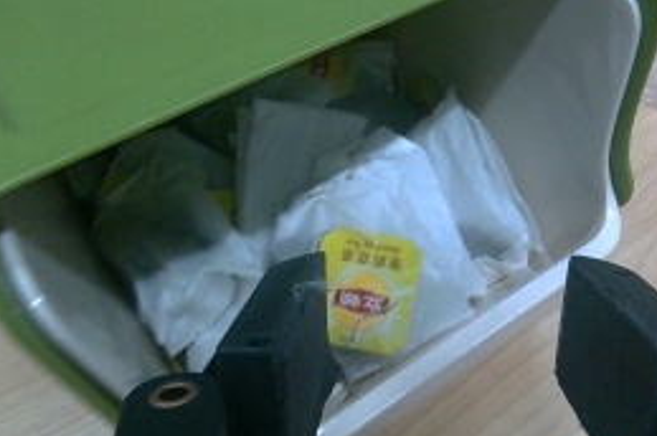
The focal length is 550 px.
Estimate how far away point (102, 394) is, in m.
0.10
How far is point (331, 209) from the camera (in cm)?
15.7
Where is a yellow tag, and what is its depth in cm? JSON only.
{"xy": [371, 262], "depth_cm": 15.0}
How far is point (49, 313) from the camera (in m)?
0.09
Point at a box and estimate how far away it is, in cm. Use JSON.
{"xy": [49, 64], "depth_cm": 9.3}
